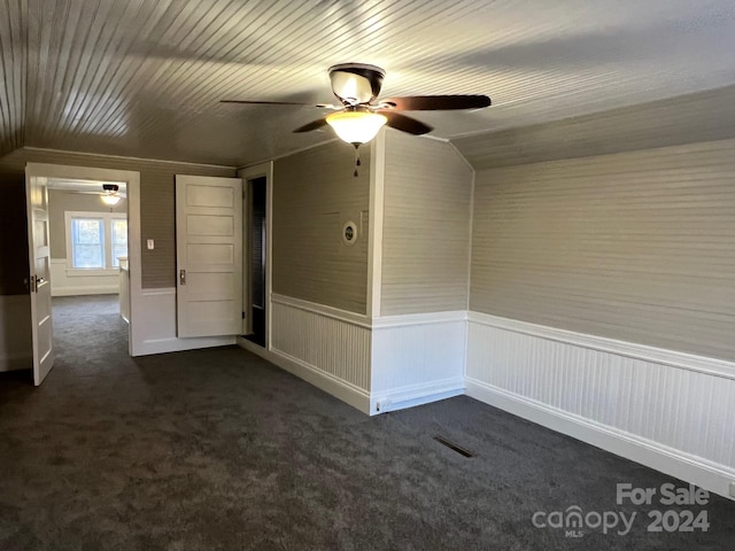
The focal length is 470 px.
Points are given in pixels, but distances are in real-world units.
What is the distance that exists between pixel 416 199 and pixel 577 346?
5.60ft

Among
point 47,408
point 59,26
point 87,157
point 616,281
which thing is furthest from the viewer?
point 87,157

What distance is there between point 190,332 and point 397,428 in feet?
10.9

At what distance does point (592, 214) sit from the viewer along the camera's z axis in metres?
3.46

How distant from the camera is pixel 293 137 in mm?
4129

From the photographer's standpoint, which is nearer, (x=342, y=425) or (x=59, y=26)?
(x=59, y=26)

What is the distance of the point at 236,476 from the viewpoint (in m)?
2.91

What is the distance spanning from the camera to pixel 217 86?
274 cm

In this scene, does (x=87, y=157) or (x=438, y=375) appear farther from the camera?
(x=87, y=157)

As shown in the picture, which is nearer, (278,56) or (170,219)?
(278,56)

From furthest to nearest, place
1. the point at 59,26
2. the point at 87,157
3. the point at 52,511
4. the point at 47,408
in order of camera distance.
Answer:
the point at 87,157 > the point at 47,408 > the point at 52,511 > the point at 59,26

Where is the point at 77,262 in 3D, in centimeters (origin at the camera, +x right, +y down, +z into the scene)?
(-639, -29, 1045)

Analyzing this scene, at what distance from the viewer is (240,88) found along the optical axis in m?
2.77

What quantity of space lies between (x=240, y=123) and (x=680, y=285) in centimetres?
325

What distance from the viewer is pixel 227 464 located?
3.06 meters

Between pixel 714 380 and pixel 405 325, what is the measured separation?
2139mm

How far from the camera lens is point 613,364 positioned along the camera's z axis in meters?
3.36

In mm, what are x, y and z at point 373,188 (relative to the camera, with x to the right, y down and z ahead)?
(50, -691, 3777)

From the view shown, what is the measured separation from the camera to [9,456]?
10.2ft

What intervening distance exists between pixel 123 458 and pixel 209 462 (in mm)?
570

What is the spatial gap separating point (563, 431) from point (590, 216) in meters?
1.65

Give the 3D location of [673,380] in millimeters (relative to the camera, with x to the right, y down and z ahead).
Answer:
(1969, 676, 3047)

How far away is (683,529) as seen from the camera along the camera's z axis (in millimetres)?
2496
